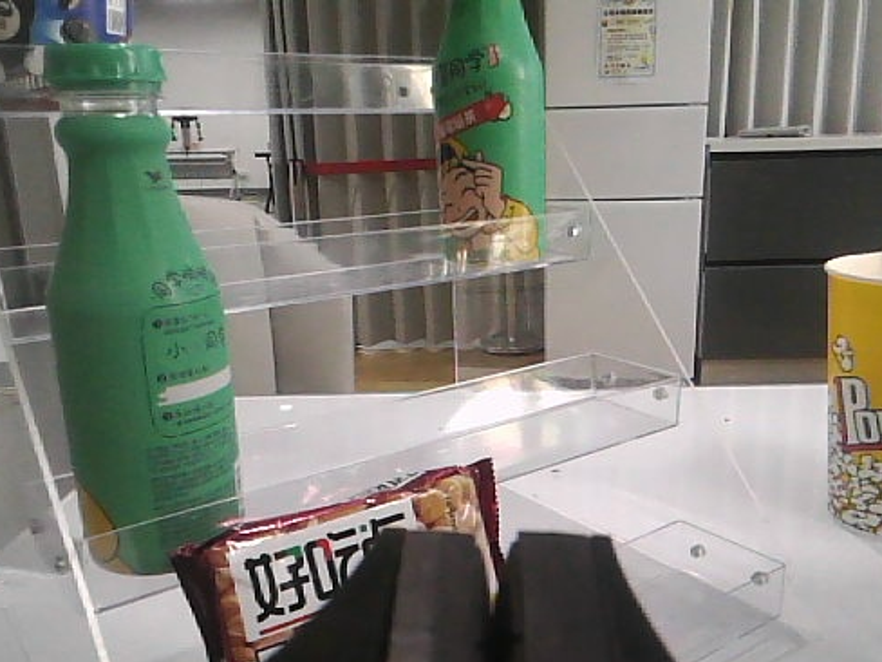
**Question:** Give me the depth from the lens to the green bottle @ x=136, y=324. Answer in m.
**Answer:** 0.335 m.

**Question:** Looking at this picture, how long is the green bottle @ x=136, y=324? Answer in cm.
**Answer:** 19.7 cm.

